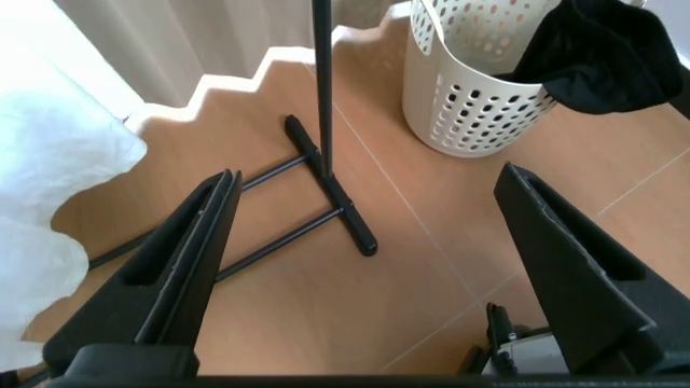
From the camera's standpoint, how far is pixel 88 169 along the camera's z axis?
46.6 cm

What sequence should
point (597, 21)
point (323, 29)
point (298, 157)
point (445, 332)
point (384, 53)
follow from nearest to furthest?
point (323, 29) < point (597, 21) < point (445, 332) < point (298, 157) < point (384, 53)

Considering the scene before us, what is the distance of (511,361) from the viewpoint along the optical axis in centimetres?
47.2

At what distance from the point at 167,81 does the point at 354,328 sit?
2.222 feet

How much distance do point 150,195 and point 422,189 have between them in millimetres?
647

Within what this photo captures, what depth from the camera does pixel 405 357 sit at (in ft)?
2.34

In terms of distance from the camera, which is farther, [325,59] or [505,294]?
[505,294]

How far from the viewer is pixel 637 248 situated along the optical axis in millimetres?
810

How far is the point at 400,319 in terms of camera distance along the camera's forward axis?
2.432ft

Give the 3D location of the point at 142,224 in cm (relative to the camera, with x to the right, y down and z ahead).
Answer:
(-45.2, 7.2, 80.8)

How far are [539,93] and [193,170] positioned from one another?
75.6cm

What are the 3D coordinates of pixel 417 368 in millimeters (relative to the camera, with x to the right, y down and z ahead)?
(155, 350, 705)

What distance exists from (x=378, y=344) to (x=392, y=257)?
0.18 meters

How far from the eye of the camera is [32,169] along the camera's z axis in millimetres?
417

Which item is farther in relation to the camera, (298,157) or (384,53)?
(384,53)

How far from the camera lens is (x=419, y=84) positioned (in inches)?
28.35

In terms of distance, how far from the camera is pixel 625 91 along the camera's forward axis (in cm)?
56.5

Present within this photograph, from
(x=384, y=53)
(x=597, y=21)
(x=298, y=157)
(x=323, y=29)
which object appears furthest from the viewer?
(x=384, y=53)

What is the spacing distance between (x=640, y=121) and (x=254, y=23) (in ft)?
3.44

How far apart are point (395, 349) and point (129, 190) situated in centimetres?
70.4

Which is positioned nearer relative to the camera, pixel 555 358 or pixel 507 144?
pixel 555 358

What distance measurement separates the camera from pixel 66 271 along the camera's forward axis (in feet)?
1.47

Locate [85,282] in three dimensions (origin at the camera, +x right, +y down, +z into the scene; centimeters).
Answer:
(-54.5, 19.2, 75.4)
